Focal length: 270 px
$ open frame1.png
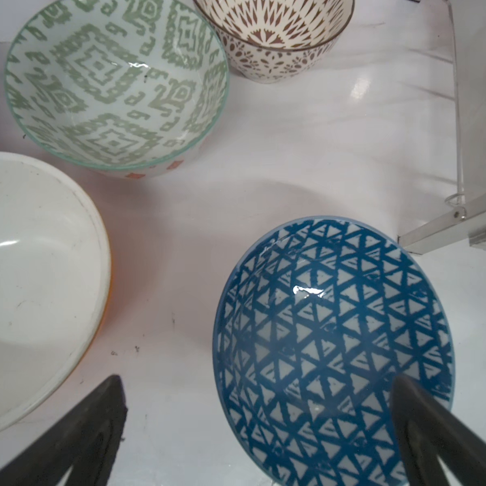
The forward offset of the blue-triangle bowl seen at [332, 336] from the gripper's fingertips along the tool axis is 65 millimeters.
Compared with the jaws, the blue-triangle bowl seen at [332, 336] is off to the right.
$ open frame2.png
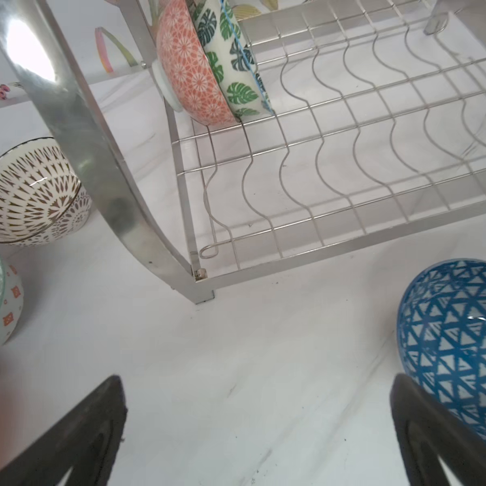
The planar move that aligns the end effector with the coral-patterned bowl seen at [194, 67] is 51 millimeters to the left and 103 millimeters up.
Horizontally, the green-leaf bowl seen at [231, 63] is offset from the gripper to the left.
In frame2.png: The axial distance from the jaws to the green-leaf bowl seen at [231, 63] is 206 millimeters.
